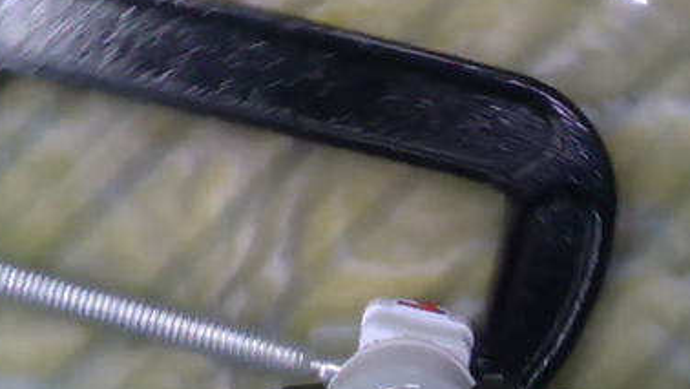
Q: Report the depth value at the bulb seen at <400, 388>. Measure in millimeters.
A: 232mm
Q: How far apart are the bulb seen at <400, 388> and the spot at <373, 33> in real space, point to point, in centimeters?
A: 15.1cm
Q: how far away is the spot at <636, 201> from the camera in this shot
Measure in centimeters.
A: 32.0cm
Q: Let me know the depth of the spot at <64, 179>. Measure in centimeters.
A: 33.9cm
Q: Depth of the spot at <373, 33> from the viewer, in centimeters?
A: 32.6cm
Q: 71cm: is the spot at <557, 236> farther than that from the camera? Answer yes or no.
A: no
